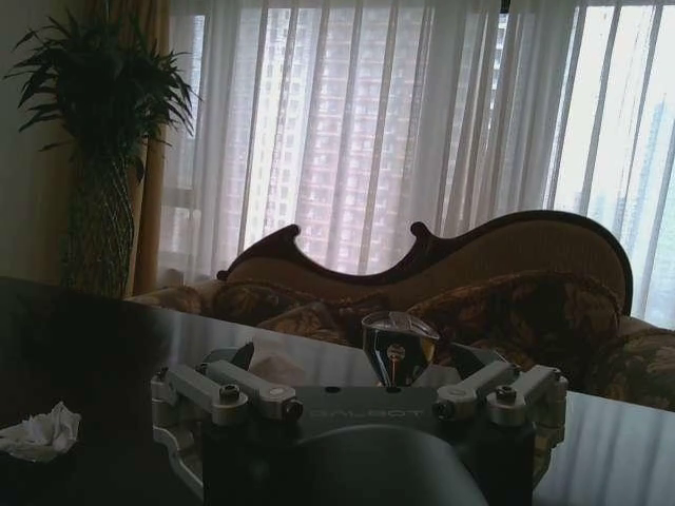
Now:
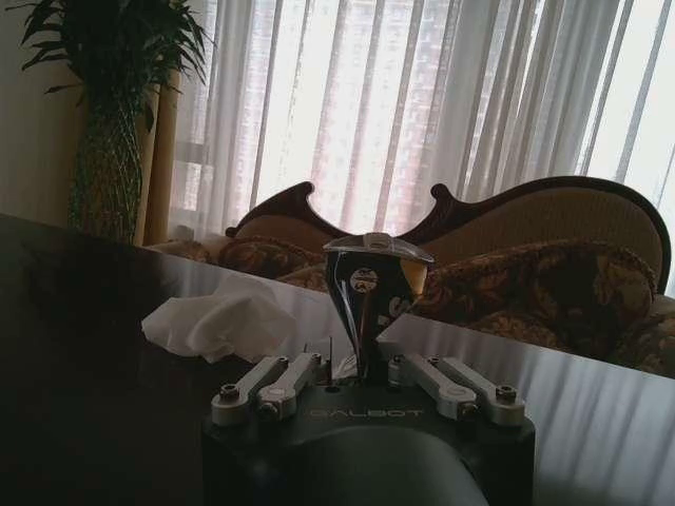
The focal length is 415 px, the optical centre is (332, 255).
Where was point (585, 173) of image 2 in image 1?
[551, 207]
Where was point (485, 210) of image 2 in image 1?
[462, 244]
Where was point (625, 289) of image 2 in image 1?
[592, 313]
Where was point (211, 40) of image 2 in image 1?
[196, 94]
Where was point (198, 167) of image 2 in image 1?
[187, 211]
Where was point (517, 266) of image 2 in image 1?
[493, 297]
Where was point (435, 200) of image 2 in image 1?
[415, 237]
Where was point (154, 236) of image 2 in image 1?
[144, 281]
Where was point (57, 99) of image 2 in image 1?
[48, 154]
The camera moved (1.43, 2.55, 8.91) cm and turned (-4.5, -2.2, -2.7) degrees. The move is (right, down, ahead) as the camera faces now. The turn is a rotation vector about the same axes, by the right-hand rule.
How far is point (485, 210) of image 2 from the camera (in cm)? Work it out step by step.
Same point in image 1: (462, 244)
Lens distortion: small
Corrected for the turn = (462, 244) rotated by (4.5, 2.2, 2.7) degrees = (482, 218)
Disparity in y = 218 - 210 = 8 px, too small to triangulate
Estimated depth ~ 151.9 cm
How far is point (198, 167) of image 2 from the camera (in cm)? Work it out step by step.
Same point in image 1: (187, 211)
Lens distortion: small
Corrected for the turn = (187, 211) rotated by (4.5, 2.2, 2.7) degrees = (206, 172)
Disparity in x = 206 - 198 = 8 px, too small to triangulate
Estimated depth ~ 251.1 cm
